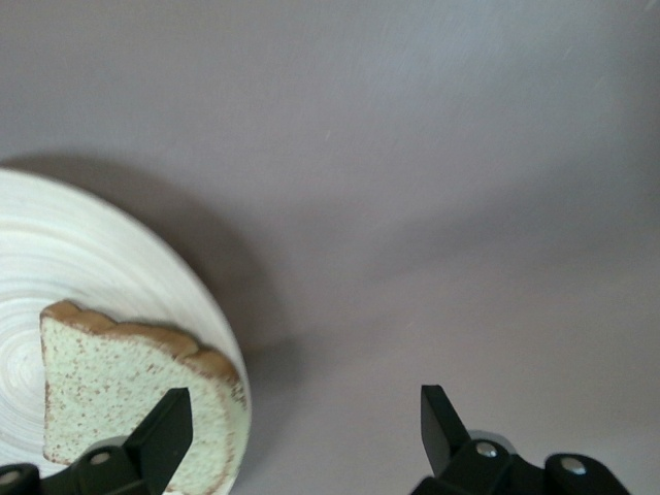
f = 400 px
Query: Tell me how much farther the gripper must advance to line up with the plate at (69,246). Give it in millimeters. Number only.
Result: 89
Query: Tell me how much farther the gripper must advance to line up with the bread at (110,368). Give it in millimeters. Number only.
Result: 80
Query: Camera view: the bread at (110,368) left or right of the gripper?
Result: left
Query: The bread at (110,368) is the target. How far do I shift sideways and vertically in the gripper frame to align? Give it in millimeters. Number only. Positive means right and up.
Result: -126, -24
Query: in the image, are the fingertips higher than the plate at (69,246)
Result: no
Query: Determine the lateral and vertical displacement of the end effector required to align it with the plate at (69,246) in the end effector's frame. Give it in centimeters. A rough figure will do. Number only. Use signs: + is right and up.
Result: -15, 5
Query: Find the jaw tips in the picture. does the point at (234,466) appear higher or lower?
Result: lower
